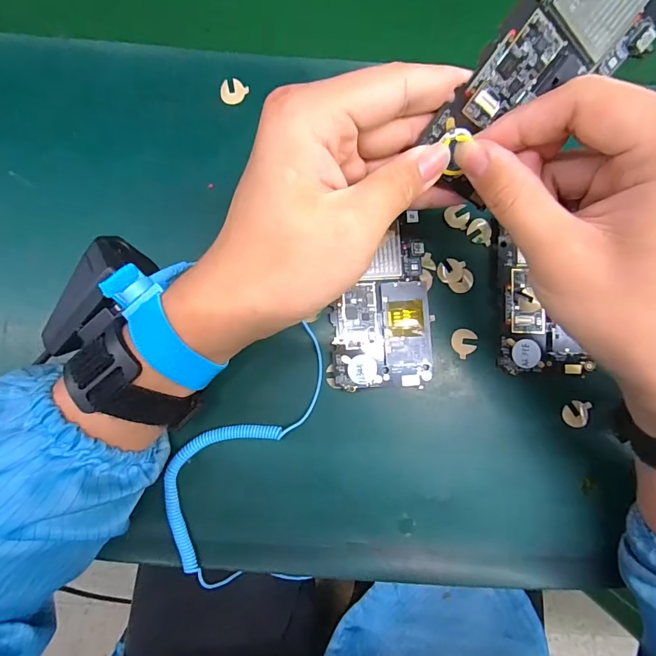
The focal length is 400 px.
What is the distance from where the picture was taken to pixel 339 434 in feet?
0.894

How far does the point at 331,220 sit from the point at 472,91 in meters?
0.090

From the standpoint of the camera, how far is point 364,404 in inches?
10.77

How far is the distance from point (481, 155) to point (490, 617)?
0.460 metres

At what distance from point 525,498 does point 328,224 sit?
9.33 inches

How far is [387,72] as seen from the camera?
161 millimetres

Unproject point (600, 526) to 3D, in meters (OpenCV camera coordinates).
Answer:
(0.180, 0.131, 0.266)

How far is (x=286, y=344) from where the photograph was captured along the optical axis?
0.897ft

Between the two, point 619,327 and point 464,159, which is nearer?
point 619,327

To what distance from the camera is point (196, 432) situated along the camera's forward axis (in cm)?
26.7

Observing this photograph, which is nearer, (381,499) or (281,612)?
(381,499)

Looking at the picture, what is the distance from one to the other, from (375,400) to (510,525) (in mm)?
124

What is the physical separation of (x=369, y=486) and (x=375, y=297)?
127 millimetres

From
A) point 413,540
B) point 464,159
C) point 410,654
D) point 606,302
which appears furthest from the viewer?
point 410,654

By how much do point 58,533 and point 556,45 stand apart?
12.42 inches

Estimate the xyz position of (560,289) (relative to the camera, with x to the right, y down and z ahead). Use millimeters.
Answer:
(99, -16, 172)

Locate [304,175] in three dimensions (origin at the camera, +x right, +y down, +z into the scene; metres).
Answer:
(-0.009, -0.059, 0.157)

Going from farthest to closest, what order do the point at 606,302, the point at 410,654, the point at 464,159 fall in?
1. the point at 410,654
2. the point at 464,159
3. the point at 606,302

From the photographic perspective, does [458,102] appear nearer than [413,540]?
Yes

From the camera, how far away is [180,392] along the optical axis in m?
0.203

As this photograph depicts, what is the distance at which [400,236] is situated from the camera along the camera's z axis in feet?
0.920

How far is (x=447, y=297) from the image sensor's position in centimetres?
28.3

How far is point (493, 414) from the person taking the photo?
0.915 feet
